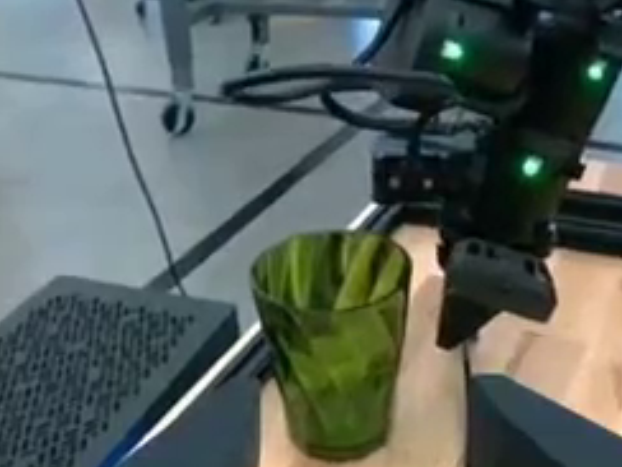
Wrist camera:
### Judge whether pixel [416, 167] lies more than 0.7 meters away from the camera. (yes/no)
no

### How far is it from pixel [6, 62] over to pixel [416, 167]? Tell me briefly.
I'd say 3.77 meters.

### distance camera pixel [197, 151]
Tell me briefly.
Approximately 2.92 meters.

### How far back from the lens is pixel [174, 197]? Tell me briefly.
Close to 2.60 meters.

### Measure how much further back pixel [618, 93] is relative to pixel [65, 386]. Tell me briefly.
Pixel [618, 93] is farther by 2.35 meters.

